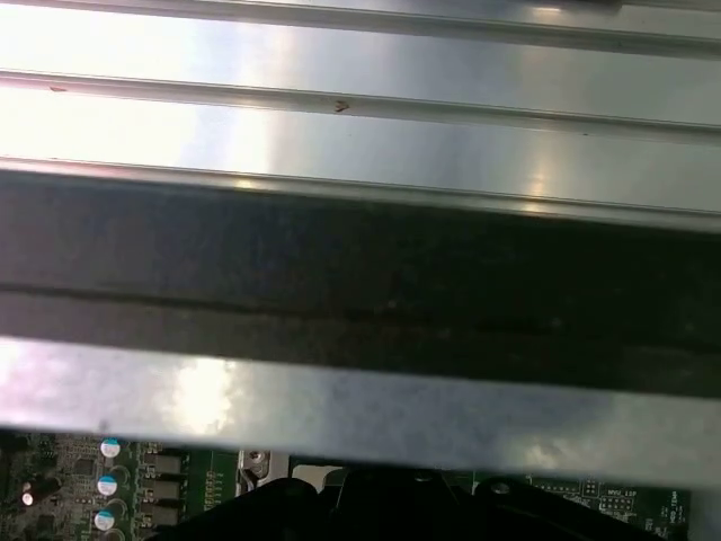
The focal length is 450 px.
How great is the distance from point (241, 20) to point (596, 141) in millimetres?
175

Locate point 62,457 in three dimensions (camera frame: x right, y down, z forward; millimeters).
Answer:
(-121, 75, 182)

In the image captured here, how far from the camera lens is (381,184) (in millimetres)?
209

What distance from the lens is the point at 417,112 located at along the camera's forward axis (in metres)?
0.208

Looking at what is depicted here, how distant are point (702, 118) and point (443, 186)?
0.123 meters

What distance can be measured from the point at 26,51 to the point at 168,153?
8.2 cm

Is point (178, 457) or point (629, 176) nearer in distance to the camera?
point (178, 457)

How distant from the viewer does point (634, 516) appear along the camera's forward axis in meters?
0.181

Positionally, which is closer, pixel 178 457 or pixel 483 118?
pixel 178 457

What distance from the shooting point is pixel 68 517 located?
18.1cm

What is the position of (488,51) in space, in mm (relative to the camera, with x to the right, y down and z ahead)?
(61, -104, 206)

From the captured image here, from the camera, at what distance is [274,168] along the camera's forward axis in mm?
210

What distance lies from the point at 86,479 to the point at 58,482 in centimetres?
1.1

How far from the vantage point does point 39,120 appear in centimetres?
20.7

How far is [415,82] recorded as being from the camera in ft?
0.676

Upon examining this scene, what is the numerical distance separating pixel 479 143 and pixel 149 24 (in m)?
0.165

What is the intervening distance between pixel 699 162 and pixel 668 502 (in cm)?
15.1

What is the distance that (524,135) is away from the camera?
20.8 cm

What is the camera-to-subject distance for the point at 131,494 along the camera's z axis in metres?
0.181

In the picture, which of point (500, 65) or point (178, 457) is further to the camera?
point (500, 65)

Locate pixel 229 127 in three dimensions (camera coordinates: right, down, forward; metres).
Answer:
(-0.060, -0.069, 0.209)
